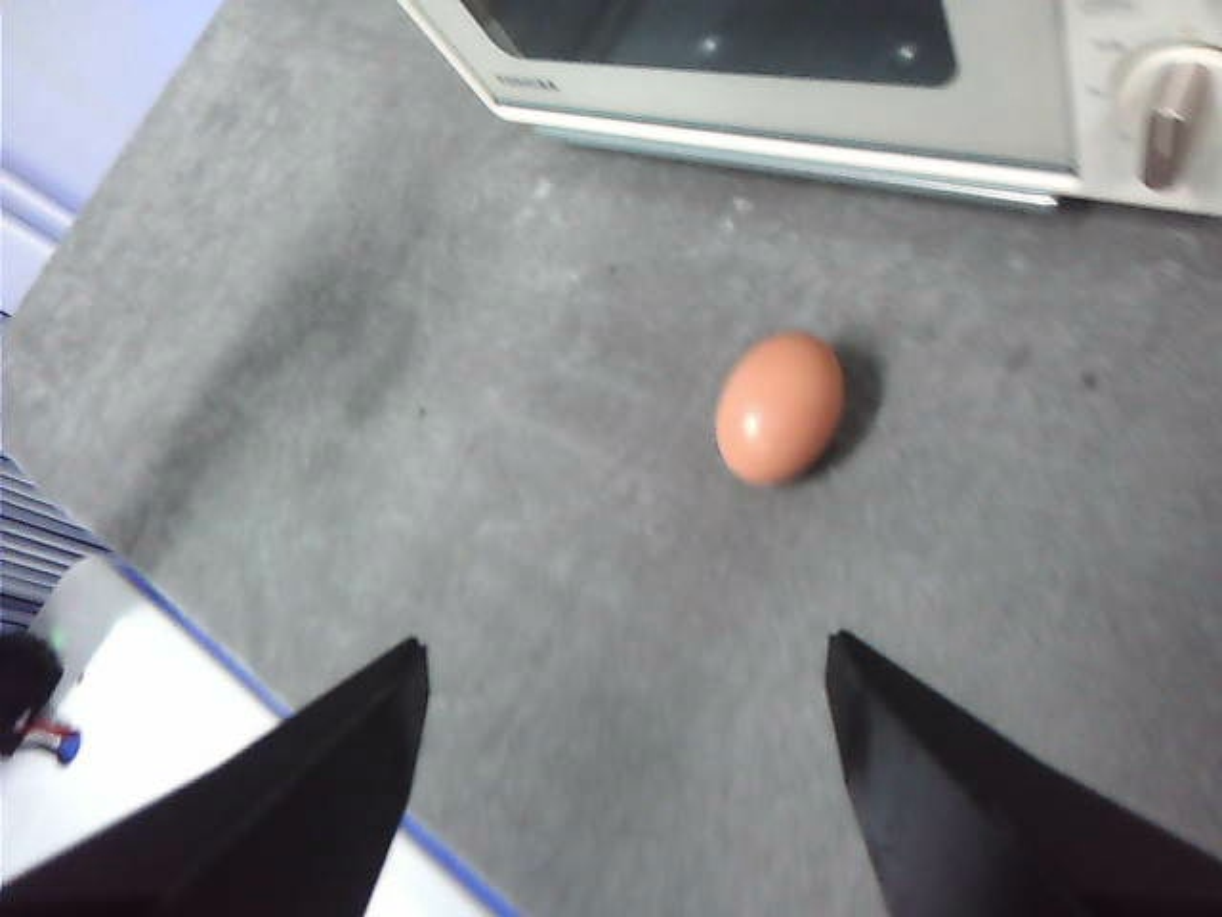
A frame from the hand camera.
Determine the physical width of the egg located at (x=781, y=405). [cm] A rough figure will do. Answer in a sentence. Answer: The real-world width of the egg located at (x=781, y=405) is close to 4 cm.
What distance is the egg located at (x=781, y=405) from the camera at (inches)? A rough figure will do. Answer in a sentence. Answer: From where the picture was taken, the egg located at (x=781, y=405) is about 12 in away.
